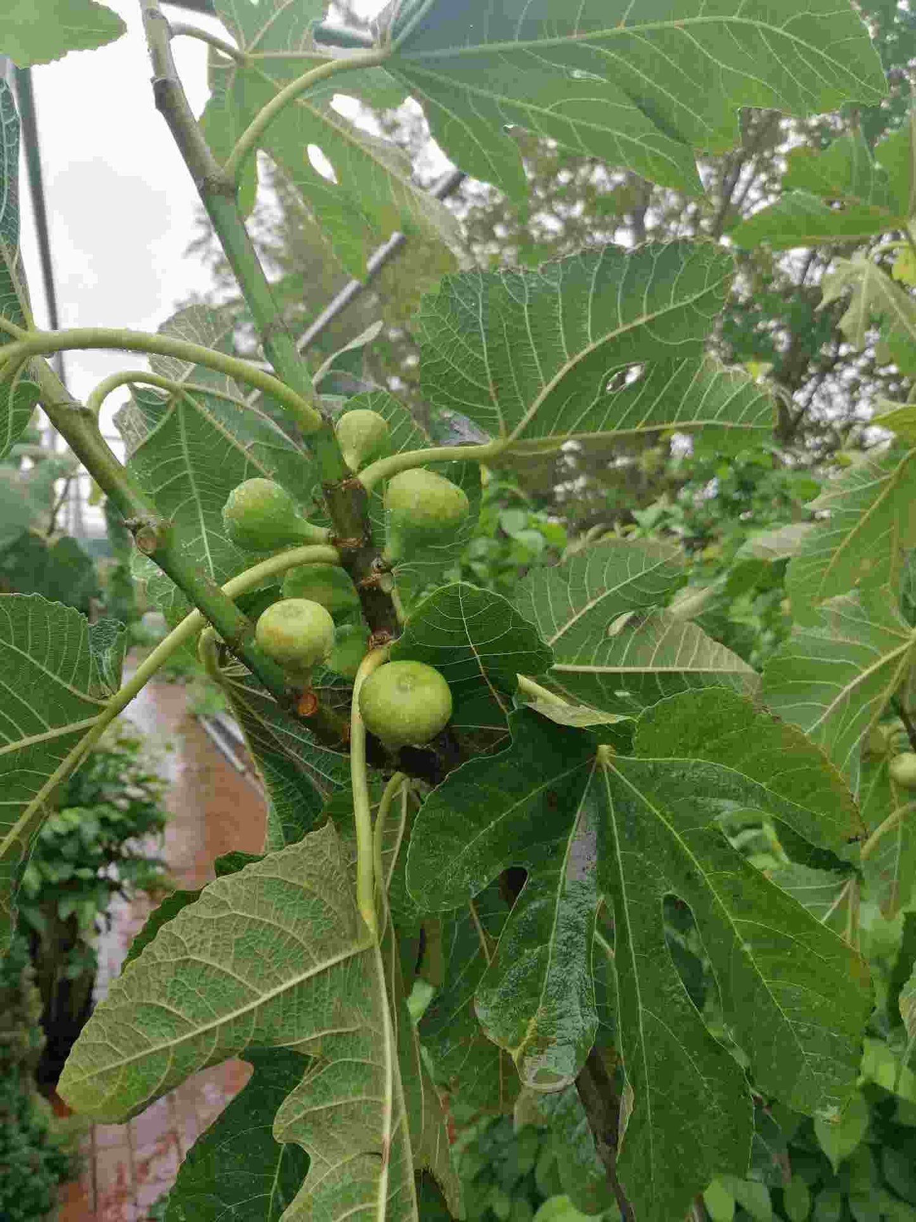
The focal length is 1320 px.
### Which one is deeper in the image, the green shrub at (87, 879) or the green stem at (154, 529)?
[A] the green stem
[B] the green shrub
B

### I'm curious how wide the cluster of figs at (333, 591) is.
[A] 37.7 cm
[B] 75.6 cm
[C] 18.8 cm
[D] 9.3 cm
D

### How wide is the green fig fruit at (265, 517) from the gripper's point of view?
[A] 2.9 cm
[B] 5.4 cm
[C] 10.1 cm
A

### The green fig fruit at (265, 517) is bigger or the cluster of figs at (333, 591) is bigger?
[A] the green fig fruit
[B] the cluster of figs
B

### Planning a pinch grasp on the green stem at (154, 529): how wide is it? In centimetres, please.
1.5 cm

